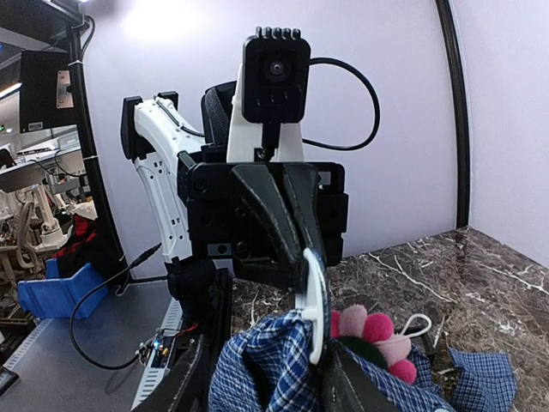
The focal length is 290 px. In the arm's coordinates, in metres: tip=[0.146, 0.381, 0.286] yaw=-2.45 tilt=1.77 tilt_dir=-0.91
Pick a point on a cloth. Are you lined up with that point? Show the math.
Cloth: at (280, 382)
Where the gripper would land if lowered vertically: (268, 357)
Gap right in the picture ~ 0.005 m
Gap up in the picture ~ -0.012 m
Picture right, in the arm's axes = (cos(yaw), sin(yaw)) = (cos(-2.45), sin(-2.45)) = (-0.770, -0.638)
Picture up, in the arm's axes = (-sin(yaw), cos(yaw)) = (0.638, -0.770)
Move = gap right * picture right + gap up * picture up = 0.005 * (-0.770, -0.638) + (-0.012) * (0.638, -0.770) = (-0.012, 0.006) m
Goal = tip + move = (0.146, 0.381) + (-0.012, 0.006) = (0.134, 0.387) m
Distance to move = sqrt((-0.012)**2 + 0.006**2) = 0.013 m
Lined up (within 0.02 m)? 0.013 < 0.02, so yes
